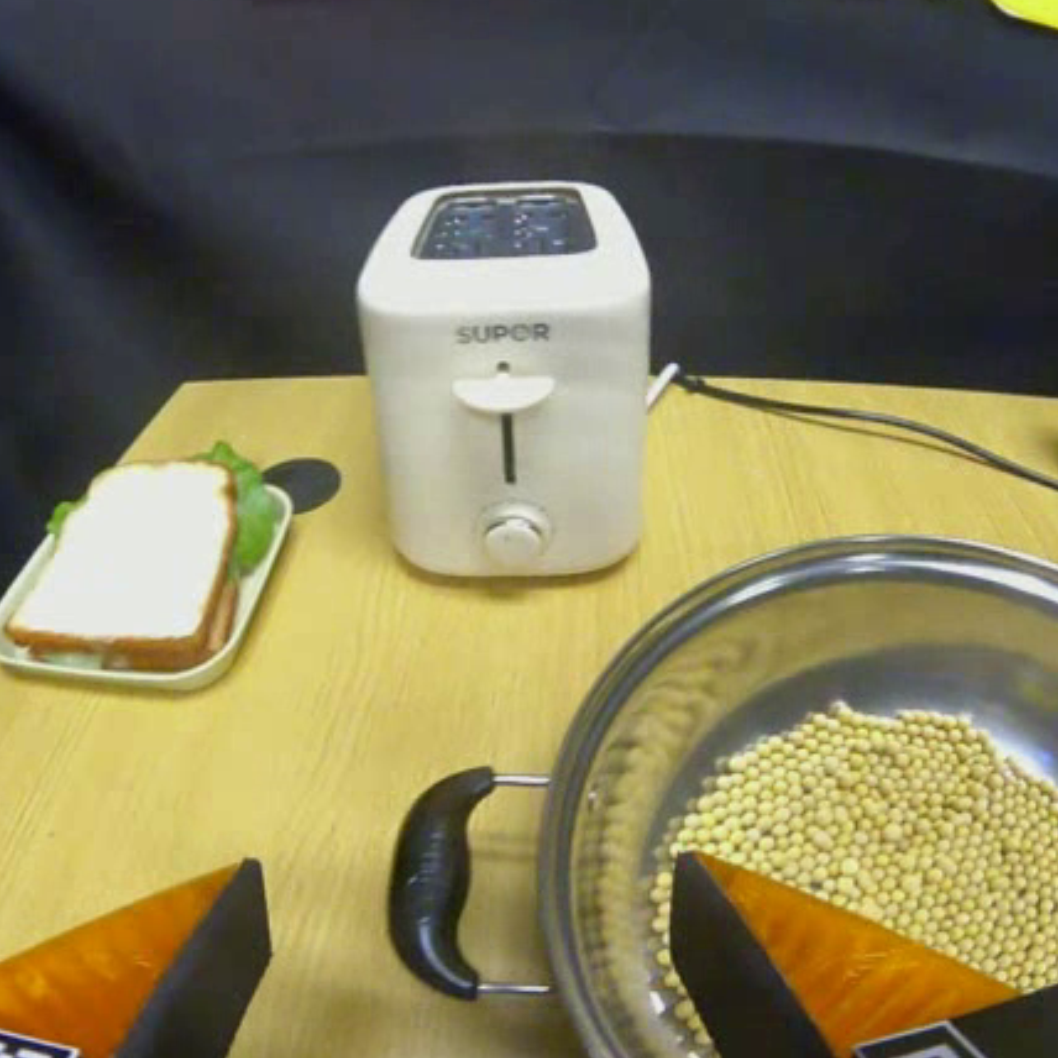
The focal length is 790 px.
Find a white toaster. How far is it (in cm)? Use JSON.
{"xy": [505, 290], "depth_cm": 28.1}
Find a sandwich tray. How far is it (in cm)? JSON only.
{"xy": [11, 653], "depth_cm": 32.0}
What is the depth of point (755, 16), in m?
0.41
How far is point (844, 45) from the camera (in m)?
0.41
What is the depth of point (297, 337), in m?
0.59
